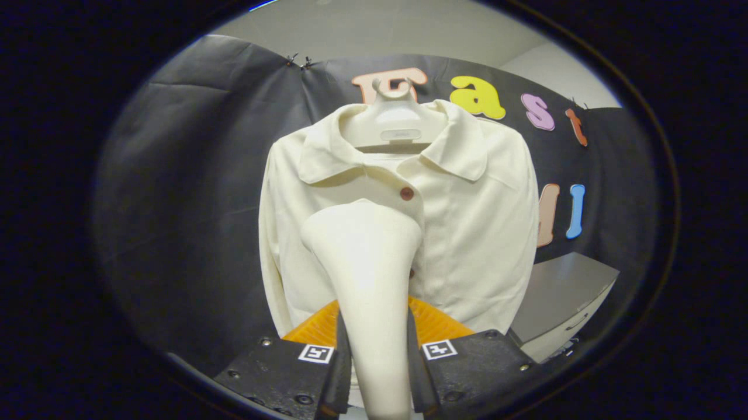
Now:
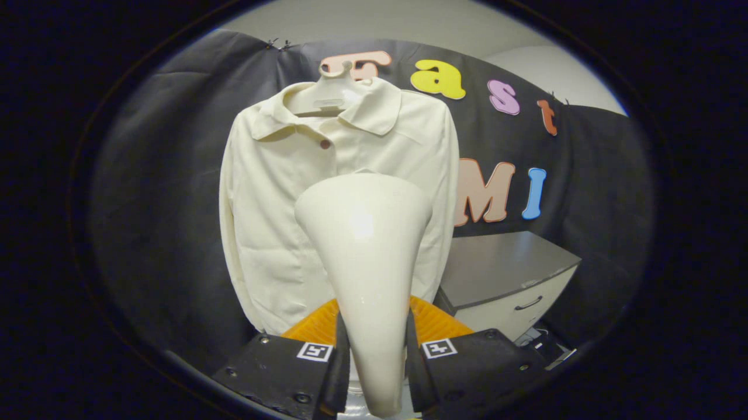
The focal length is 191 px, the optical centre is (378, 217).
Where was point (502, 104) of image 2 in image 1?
[539, 120]
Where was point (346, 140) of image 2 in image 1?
[434, 189]
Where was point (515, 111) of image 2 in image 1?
[551, 126]
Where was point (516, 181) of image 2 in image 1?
[561, 202]
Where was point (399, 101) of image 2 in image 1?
[481, 134]
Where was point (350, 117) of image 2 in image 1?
[438, 157]
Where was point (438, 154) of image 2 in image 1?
[528, 199]
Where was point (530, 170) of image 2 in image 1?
[572, 188]
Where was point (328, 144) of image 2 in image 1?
[412, 194]
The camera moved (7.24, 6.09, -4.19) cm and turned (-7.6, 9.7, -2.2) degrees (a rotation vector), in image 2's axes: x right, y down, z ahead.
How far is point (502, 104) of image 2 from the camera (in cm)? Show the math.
In image 1: (539, 120)
Lens distortion: too large to triangulate
Depth by eye ≈ 58.6 cm
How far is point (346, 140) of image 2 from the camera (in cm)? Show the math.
In image 1: (434, 189)
Lens distortion: too large to triangulate
Depth by eye ≈ 24.0 cm
